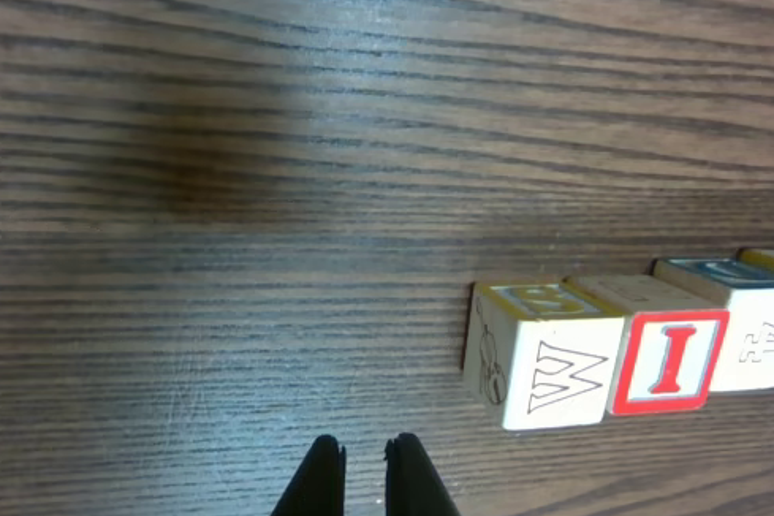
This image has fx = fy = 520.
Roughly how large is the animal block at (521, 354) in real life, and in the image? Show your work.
True span ≈ 3.9 cm
Edge pixels: (466, 348), (614, 365)
Span in pixels = √((614 − 466)² + (365 − 348)²) = 149 px
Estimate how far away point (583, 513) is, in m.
0.188
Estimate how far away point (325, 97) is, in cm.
12.5
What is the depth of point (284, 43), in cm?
11.9
